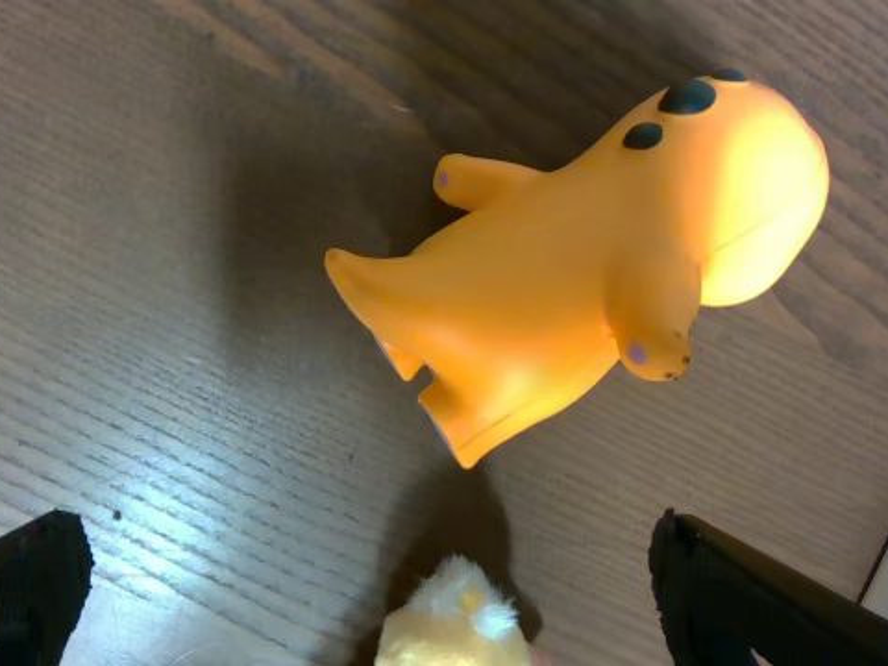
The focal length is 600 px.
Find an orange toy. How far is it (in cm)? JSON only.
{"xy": [557, 285], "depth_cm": 15.2}
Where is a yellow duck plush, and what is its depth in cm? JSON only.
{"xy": [456, 628], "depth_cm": 17.3}
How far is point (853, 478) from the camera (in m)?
0.235
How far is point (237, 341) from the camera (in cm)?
20.3
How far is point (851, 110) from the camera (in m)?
0.223
